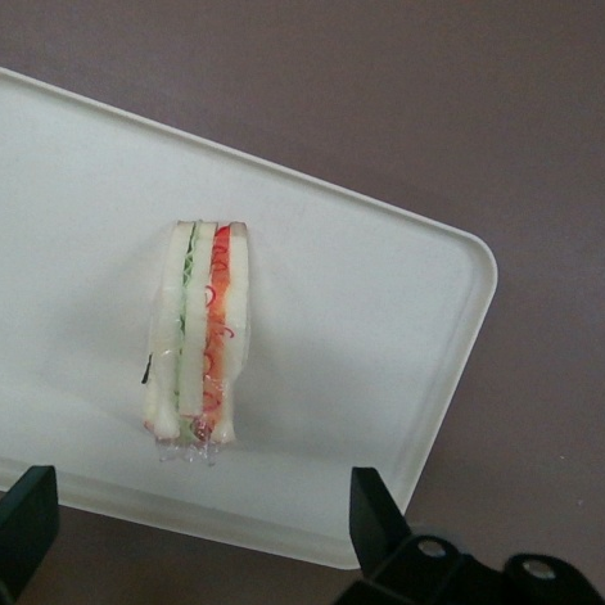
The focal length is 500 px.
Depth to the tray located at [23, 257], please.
32.2 centimeters
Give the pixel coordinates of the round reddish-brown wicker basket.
not in the image
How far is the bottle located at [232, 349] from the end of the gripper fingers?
not in this picture
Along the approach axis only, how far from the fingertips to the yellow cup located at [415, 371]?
can't see any yellow cup
